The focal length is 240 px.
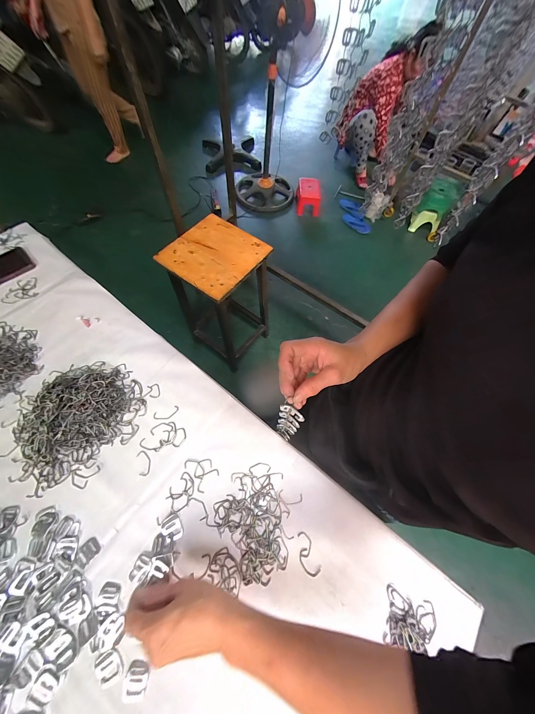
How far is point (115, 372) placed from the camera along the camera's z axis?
460mm

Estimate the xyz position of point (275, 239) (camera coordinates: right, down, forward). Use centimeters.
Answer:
(5.8, -88.8, 179.3)

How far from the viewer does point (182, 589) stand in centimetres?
26.4

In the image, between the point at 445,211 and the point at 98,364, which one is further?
the point at 445,211

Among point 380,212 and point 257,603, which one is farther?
point 380,212

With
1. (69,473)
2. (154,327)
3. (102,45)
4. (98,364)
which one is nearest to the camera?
(69,473)

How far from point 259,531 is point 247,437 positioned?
5.52 inches

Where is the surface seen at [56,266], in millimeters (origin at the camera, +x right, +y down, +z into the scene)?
(-502, -216, 563)

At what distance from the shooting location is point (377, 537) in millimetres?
372

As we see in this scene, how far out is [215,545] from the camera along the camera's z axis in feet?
1.18

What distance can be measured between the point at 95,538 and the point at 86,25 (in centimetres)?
256.9

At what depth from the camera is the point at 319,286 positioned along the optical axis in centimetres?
162.5

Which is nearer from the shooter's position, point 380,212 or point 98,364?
point 98,364

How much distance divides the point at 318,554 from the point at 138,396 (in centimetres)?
40.3

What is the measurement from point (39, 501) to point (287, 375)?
0.44 meters

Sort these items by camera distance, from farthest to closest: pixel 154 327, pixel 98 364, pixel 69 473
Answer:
pixel 154 327 > pixel 98 364 > pixel 69 473

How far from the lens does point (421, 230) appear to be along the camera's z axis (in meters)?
1.82

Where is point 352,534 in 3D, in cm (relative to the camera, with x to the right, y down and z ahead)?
(13.3, 27.9, 37.3)

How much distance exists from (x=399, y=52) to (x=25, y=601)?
3.04 meters

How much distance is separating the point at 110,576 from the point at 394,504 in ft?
1.42

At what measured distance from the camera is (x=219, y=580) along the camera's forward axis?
339 mm

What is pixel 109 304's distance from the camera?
523 millimetres

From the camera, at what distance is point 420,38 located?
1568 millimetres
